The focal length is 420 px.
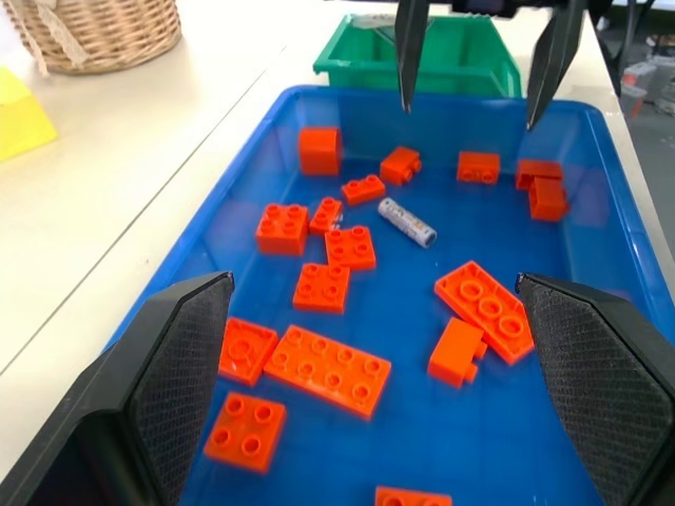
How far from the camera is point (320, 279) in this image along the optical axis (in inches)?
9.92

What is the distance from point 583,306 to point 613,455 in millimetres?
25

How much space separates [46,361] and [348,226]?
204 mm

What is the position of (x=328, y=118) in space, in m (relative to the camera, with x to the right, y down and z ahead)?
(-0.006, -0.110, 0.335)

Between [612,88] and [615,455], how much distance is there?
49.7 centimetres

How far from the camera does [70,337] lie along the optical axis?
0.252m

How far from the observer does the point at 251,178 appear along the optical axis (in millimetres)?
270

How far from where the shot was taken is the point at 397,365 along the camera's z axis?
220 millimetres

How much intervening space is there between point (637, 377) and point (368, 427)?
156 millimetres

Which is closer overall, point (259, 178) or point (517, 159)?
point (259, 178)

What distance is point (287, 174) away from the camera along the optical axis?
0.325 m

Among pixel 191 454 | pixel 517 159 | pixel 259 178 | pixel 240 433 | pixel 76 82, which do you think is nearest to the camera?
pixel 191 454

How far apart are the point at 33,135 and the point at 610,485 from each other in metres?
0.497

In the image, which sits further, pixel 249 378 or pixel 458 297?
pixel 458 297

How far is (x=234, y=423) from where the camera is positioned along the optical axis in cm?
19.4

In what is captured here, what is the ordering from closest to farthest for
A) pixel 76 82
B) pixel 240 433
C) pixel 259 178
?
1. pixel 240 433
2. pixel 259 178
3. pixel 76 82

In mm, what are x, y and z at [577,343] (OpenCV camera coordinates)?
(44, 16, 76)

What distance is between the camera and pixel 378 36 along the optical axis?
405 mm

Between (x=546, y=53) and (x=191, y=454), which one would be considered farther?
(x=546, y=53)

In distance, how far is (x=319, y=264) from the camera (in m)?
0.270

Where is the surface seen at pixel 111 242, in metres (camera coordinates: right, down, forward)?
(-0.167, -0.009, 0.307)

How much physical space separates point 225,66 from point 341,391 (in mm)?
455

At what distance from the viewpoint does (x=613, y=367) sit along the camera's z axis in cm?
6.6
